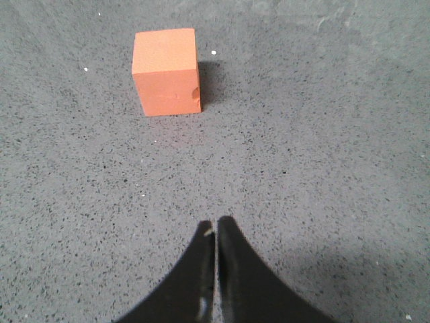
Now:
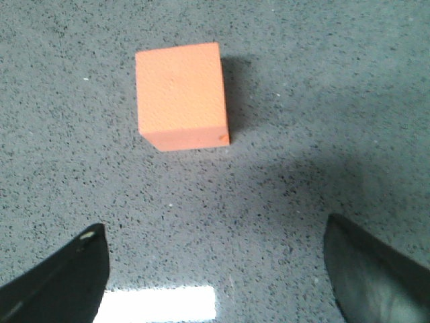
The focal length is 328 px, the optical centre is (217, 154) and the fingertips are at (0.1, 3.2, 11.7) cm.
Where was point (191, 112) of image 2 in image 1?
[171, 62]
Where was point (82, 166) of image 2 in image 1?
[80, 126]
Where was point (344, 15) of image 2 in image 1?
[286, 40]
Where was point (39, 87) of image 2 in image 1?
[56, 77]
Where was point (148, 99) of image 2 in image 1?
[141, 55]
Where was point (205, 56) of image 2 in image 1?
[184, 34]
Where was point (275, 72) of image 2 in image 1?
[237, 70]
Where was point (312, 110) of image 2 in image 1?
[265, 91]
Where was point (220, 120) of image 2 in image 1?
[192, 65]
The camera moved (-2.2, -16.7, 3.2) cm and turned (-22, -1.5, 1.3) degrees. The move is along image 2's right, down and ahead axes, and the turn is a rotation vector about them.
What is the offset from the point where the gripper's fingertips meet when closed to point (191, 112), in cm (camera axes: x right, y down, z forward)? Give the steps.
In image 1: (171, 62)
Lens distortion: small
With the camera's turn undone = (171, 62) rotated by (22, 1.5, -1.3) degrees = (167, -97)
Shift in y = -97 − 112 = -209 px
Pixels from centre = -97 − 154 = -251 px
Depth = (focal length × move down − pixels from centre × move ahead) ÷ shift = (328 × (-16.7) − (-251) × 3.2) ÷ (-209) = (-5477.6 − (-803.2)) ÷ (-209) = -4674.4 ÷ (-209) = 22.4 cm
Right of the camera = (x − centre x) × depth ÷ focal length = (191 − 217) × 22.4 ÷ 328 = -1.8 cm
Down from the camera = (y − centre y) × depth ÷ focal length = (112 − 154) × 22.4 ÷ 328 = -2.9 cm
Offset = (right, down, depth) − fingertips = (-1.8, -2.9, 22.4) − (0.1, 3.2, 11.7) = (-1.9, -6.1, 10.7) cm
If I closed now, would that point be between the fingertips? no
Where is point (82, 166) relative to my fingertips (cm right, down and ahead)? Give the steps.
In image 1: (80, 126)
Lens distortion: small
With the camera's turn undone = (80, 126) rotated by (22, 1.5, -1.3) degrees = (73, -8)
Shift in y = -8 − 166 = -174 px
Pixels from centre = -8 − 154 = -162 px
Depth = (focal length × move down − pixels from centre × move ahead) ÷ shift = (328 × (-16.7) − (-162) × 3.2) ÷ (-174) = (-5477.6 − (-518.4)) ÷ (-174) = -4959.2 ÷ (-174) = 28.5 cm
Right of the camera = (x − centre x) × depth ÷ focal length = (82 − 217) × 28.5 ÷ 328 = -11.7 cm
Down from the camera = (y − centre y) × depth ÷ focal length = (166 − 154) × 28.5 ÷ 328 = 1.0 cm
Offset = (right, down, depth) − fingertips = (-11.7, 1.0, 28.5) − (0.1, 3.2, 11.7) = (-11.8, -2.2, 16.8) cm
If I closed now, would that point be between the fingertips? no
